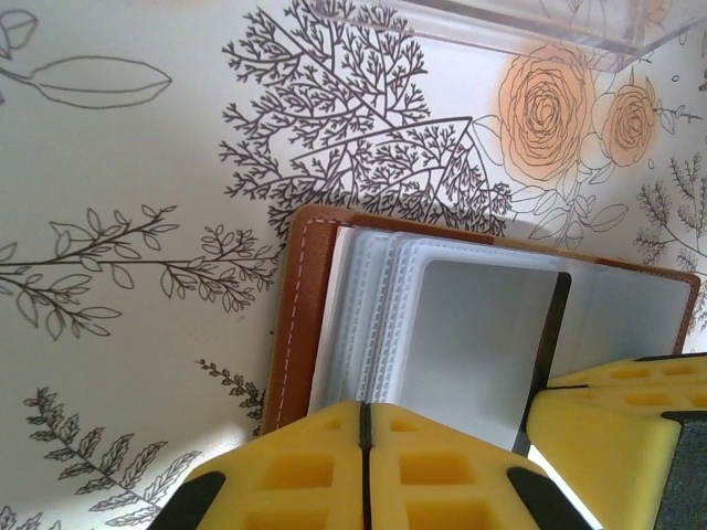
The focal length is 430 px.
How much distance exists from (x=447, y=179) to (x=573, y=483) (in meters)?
0.087

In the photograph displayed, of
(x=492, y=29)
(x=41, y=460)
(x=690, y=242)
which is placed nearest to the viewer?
(x=41, y=460)

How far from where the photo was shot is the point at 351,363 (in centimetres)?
9.8

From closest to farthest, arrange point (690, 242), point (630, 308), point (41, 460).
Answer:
point (41, 460), point (630, 308), point (690, 242)

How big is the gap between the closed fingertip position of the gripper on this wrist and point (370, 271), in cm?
3.3

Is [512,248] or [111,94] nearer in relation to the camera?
[111,94]

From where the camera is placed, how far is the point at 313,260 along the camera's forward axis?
3.60 inches

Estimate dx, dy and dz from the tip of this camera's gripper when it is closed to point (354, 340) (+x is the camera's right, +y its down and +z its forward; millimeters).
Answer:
(-3, -17, 4)

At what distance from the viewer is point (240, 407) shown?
3.80 inches

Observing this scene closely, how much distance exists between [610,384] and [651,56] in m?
0.107

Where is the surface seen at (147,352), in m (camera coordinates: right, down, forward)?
(-0.042, 0.017, 0.085)

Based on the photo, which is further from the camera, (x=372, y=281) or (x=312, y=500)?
(x=372, y=281)

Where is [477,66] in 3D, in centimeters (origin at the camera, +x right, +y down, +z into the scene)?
(3.1, -5.0, 10.8)

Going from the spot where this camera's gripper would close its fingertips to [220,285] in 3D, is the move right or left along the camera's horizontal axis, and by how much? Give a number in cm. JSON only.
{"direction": "left", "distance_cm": 3.0}

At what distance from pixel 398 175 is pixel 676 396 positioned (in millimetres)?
88

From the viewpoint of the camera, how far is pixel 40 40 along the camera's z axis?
0.221 feet

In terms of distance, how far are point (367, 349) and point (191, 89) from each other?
64mm

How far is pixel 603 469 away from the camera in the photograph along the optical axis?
0.105 meters

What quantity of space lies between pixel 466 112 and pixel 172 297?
0.083 metres

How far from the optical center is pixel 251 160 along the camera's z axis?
0.284 ft

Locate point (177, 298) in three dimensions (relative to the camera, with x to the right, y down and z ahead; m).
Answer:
(-0.036, 0.007, 0.085)

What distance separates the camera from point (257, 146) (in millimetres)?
87

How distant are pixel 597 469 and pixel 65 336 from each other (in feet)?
0.403

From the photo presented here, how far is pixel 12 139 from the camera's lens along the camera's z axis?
68 mm

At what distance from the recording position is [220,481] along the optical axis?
0.198 feet

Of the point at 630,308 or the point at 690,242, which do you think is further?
the point at 690,242

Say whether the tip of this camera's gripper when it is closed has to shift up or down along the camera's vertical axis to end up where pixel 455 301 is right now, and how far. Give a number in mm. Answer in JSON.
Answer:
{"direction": "up", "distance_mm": 25}
